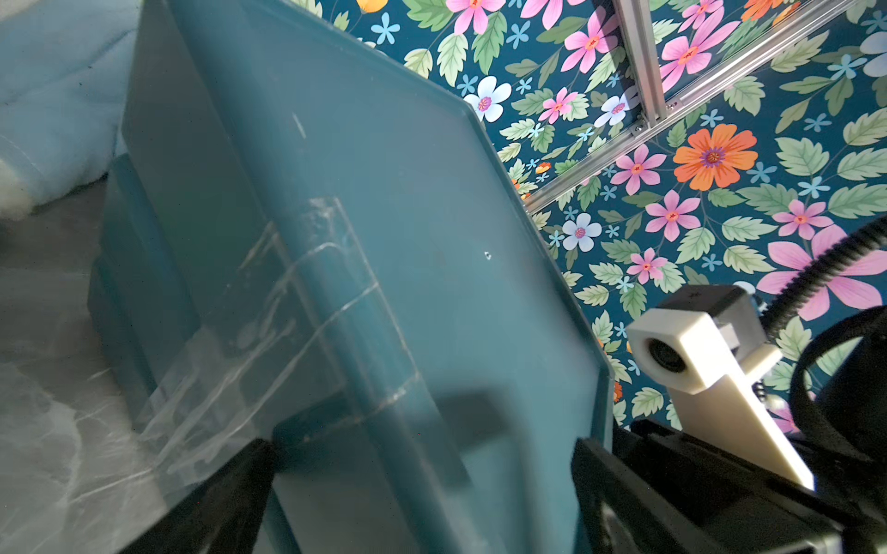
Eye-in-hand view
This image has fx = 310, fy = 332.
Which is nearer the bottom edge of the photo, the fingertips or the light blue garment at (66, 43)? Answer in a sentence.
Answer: The fingertips are closer to the bottom edge than the light blue garment at (66, 43).
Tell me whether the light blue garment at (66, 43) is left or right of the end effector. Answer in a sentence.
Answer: The light blue garment at (66, 43) is positioned to the gripper's left.
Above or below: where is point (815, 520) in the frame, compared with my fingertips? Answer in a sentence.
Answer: Point (815, 520) appears below the fingertips in the frame.
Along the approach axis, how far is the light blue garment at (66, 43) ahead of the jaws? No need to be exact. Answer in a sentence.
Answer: The forward offset of the light blue garment at (66, 43) from the gripper's fingertips along the gripper's pointing direction is 0.16 metres.
